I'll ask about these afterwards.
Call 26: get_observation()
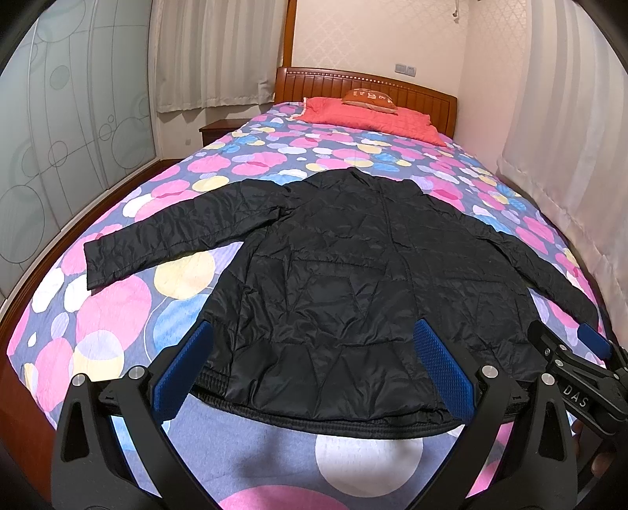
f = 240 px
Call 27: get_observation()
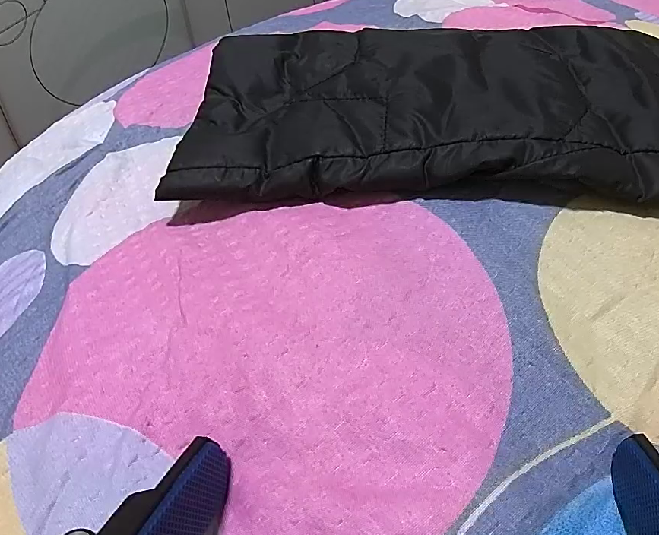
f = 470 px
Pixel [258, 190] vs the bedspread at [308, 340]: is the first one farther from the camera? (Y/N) Y
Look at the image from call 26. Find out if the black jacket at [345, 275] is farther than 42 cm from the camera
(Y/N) N
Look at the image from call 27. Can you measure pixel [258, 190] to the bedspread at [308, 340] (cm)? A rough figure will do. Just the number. 7
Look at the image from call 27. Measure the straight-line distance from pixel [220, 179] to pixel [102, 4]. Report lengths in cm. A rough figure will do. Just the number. 168
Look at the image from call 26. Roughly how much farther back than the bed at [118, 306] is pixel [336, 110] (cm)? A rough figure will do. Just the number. 107
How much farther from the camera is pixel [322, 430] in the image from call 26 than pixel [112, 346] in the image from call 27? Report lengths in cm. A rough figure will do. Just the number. 4
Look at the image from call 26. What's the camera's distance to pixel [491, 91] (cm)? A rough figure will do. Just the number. 91
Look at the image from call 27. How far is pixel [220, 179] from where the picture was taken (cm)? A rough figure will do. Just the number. 17
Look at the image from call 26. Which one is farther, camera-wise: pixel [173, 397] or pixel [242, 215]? pixel [242, 215]
